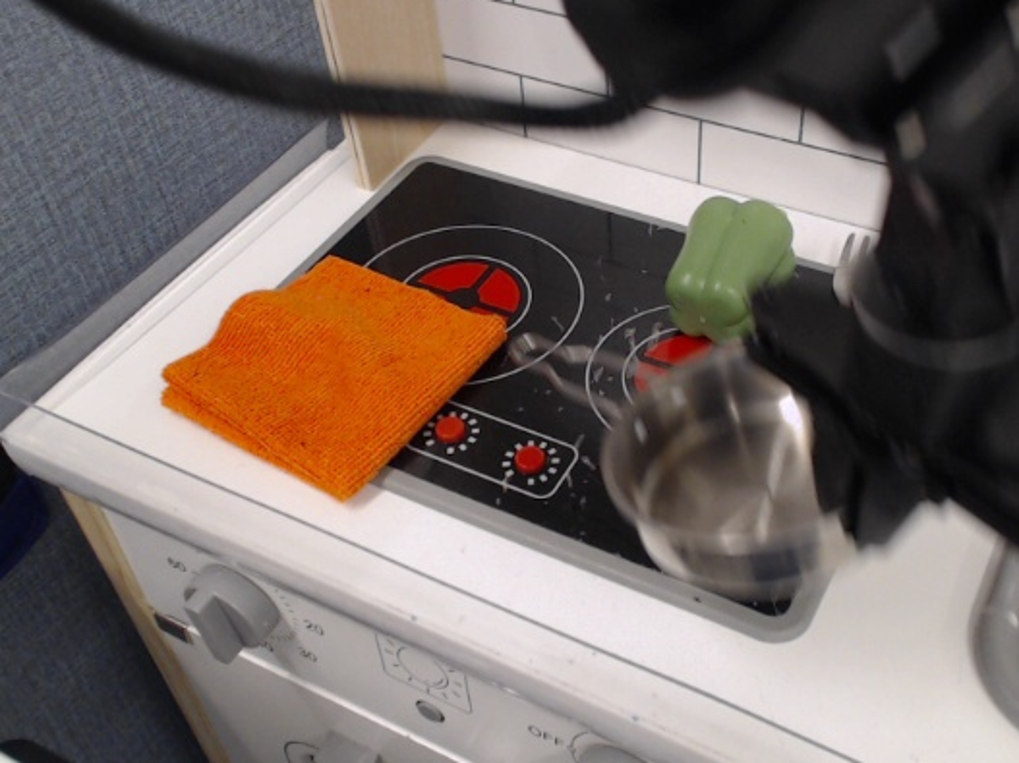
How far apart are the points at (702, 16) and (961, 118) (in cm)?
6.0
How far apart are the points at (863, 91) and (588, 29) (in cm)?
4.7
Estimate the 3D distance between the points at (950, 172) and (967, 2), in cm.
3.1
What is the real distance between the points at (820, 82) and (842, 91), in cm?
0.5
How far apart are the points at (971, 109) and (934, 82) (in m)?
0.011
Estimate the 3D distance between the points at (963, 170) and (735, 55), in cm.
6.7
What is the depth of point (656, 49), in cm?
14.4
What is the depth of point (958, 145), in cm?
18.4
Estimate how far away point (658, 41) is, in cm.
14.2
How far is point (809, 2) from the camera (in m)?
0.136
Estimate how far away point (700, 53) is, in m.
0.145
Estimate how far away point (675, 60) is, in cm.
15.4
